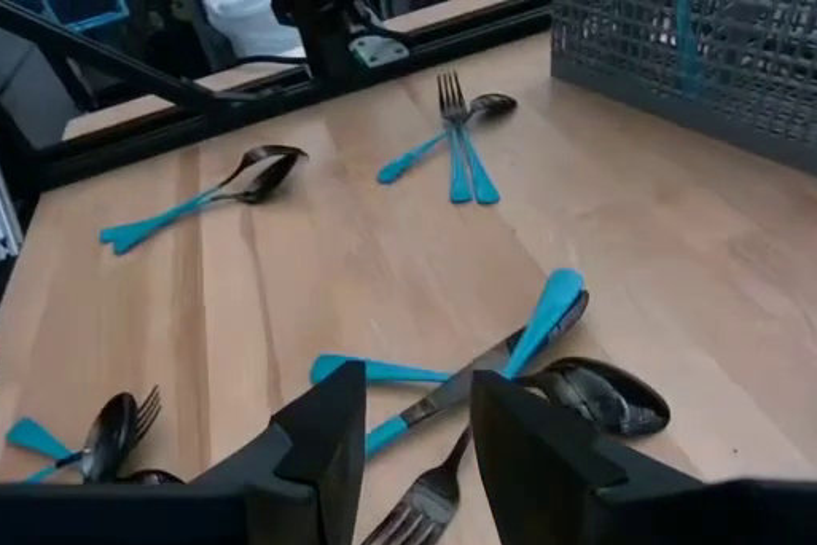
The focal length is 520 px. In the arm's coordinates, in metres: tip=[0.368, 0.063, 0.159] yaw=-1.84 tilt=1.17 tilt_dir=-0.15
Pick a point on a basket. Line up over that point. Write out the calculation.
Basket: pixel (755, 70)
Going straight down, the gripper lands: below the picture
Offset right in the picture ~ 0.228 m
Offset up in the picture ~ 0.292 m
Picture right, in the arm's axes = (cos(yaw), sin(yaw)) = (cos(-1.84), sin(-1.84)) = (-0.266, -0.964)
Picture up, in the arm's axes = (-sin(yaw), cos(yaw)) = (0.964, -0.266)
Move = offset right * picture right + offset up * picture up = 0.228 * (-0.266, -0.964) + 0.292 * (0.964, -0.266) = (0.221, -0.297) m
Goal = tip + move = (0.368, 0.063) + (0.221, -0.297) = (0.589, -0.234) m
Distance to move = sqrt(0.221**2 + (-0.297)**2) = 0.370 m
Lined up to begin with (within 0.02 m)? 0.370 >= 0.02, so no
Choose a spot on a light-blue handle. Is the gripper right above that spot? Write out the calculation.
Light-blue handle: pixel (564, 287)
Going straight down, the gripper lands: below the picture
Offset right in the picture ~ 0.065 m
Offset up in the picture ~ 0.150 m
Picture right, in the arm's axes = (cos(yaw), sin(yaw)) = (cos(-1.84), sin(-1.84)) = (-0.266, -0.964)
Picture up, in the arm's axes = (-sin(yaw), cos(yaw)) = (0.964, -0.266)
Move = offset right * picture right + offset up * picture up = 0.065 * (-0.266, -0.964) + 0.150 * (0.964, -0.266) = (0.127, -0.103) m
Goal = tip + move = (0.368, 0.063) + (0.127, -0.103) = (0.495, -0.040) m
Distance to move = sqrt(0.127**2 + (-0.103)**2) = 0.164 m
Lined up (within 0.02 m)? 0.164 >= 0.02, so no
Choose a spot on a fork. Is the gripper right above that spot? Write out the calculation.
Fork: pixel (408, 533)
Going straight down, the gripper lands: below the picture
Offset right in the picture ~ -0.038 m
Offset up in the picture ~ 0.029 m
Picture right, in the arm's axes = (cos(yaw), sin(yaw)) = (cos(-1.84), sin(-1.84)) = (-0.266, -0.964)
Picture up, in the arm's axes = (-sin(yaw), cos(yaw)) = (0.964, -0.266)
Move = offset right * picture right + offset up * picture up = -0.038 * (-0.266, -0.964) + 0.029 * (0.964, -0.266) = (0.038, 0.029) m
Goal = tip + move = (0.368, 0.063) + (0.038, 0.029) = (0.406, 0.092) m
Distance to move = sqrt(0.038**2 + 0.029**2) = 0.048 m
Lined up (within 0.02 m)? 0.048 >= 0.02, so no
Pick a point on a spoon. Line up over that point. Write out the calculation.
Spoon: pixel (125, 236)
Going straight down, the gripper lands: below the picture
Offset right in the picture ~ -0.283 m
Offset up in the picture ~ 0.299 m
Picture right, in the arm's axes = (cos(yaw), sin(yaw)) = (cos(-1.84), sin(-1.84)) = (-0.266, -0.964)
Picture up, in the arm's axes = (-sin(yaw), cos(yaw)) = (0.964, -0.266)
Move = offset right * picture right + offset up * picture up = -0.283 * (-0.266, -0.964) + 0.299 * (0.964, -0.266) = (0.364, 0.193) m
Goal = tip + move = (0.368, 0.063) + (0.364, 0.193) = (0.732, 0.256) m
Distance to move = sqrt(0.364**2 + 0.193**2) = 0.412 m
Lined up to begin with (within 0.02 m)? 0.412 >= 0.02, so no
